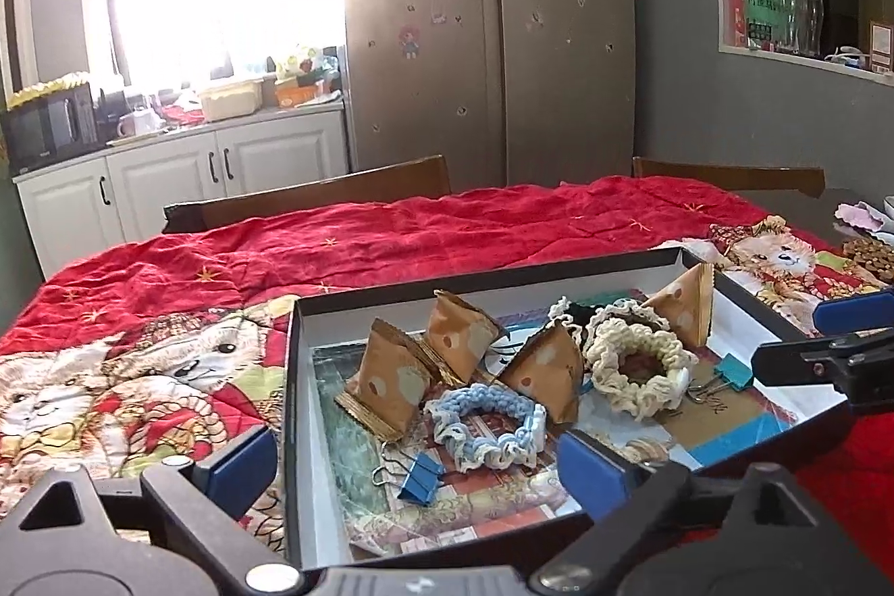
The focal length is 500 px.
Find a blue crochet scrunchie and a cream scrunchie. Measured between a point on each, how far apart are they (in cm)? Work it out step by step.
Blue crochet scrunchie: pixel (520, 444), depth: about 23.9 cm
Cream scrunchie: pixel (614, 341), depth: about 27.4 cm
Offset across the image: about 7.8 cm
Depth offset = 27.4 - 23.9 = 3.5 cm
Total distance = sqrt(offset across the image^2 + depth offset^2) = sqrt(7.8^2 + 3.5^2) = 8.5 cm
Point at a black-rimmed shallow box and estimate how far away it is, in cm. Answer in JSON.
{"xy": [486, 518], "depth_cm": 21.6}
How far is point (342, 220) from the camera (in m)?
0.569
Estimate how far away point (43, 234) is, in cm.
159.0
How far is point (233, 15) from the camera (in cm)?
177.2
